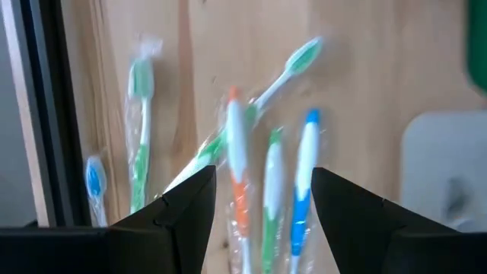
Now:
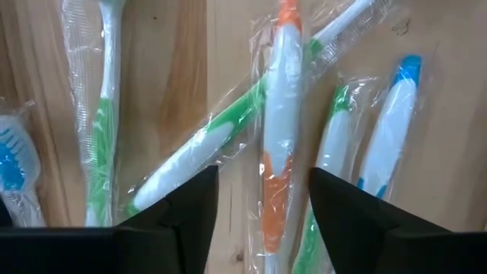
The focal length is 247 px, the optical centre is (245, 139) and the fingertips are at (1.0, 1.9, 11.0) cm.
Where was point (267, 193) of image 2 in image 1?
[236, 193]
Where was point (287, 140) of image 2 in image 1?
[242, 161]
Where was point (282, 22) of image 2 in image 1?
[230, 98]
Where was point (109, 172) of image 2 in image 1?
[143, 185]
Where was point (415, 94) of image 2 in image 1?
[318, 132]
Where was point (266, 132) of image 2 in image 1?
[229, 158]
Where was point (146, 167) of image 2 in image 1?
[164, 182]
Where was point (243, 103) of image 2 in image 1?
[216, 143]
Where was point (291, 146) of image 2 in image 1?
[245, 165]
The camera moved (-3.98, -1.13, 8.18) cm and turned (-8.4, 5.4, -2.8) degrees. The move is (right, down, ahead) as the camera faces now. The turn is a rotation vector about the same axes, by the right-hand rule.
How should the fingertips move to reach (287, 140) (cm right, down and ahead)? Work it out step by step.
Same point in image 1: (242, 161)
Lens distortion: small
Without the rotation = (242, 161) rotated by (8.4, -5.4, 2.8) degrees = (218, 124)
Disparity in x = 218 - 287 = -69 px
Pixels from centre = 218 - 245 = -27 px
Depth = (focal length × move right - pixels from centre × move ahead) / disparity = (247 × (-3.98) - (-27) × 8.18) / (-69) = (-983.06 - (-220.86)) / (-69) = -762.2 / (-69) = 11.0 cm
Right of the camera = (x - centre x) × depth / focal length = (287 - 245) × 11.0 / 247 = 1.9 cm
Down from the camera = (y - centre y) × depth / focal length = (140 - 139) × 11.0 / 247 = 0.0 cm
Offset = (right, down, depth) - fingertips = (1.9, 0.0, 11.0) - (1.0, 1.9, 11.0) = (0.9, -1.9, 0.0) cm
Would the fingertips close on that exact spot? maybe
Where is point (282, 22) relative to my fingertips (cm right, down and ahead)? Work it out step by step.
Same point in image 1: (230, 98)
Lens distortion: small
Without the rotation = (230, 98) rotated by (8.4, -5.4, 2.8) degrees = (208, 58)
Disparity in x = 208 - 282 = -74 px
Pixels from centre = 208 - 245 = -37 px
Depth = (focal length × move right - pixels from centre × move ahead) / disparity = (247 × (-3.98) - (-37) × 8.18) / (-74) = (-983.06 - (-302.66)) / (-74) = -680.4 / (-74) = 9.2 cm
Right of the camera = (x - centre x) × depth / focal length = (282 - 245) × 9.2 / 247 = 1.4 cm
Down from the camera = (y - centre y) × depth / focal length = (22 - 139) × 9.2 / 247 = -4.4 cm
Offset = (right, down, depth) - fingertips = (1.4, -4.4, 9.2) - (1.0, 1.9, 11.0) = (0.4, -6.3, -1.8) cm
Would the fingertips close on that exact spot? no
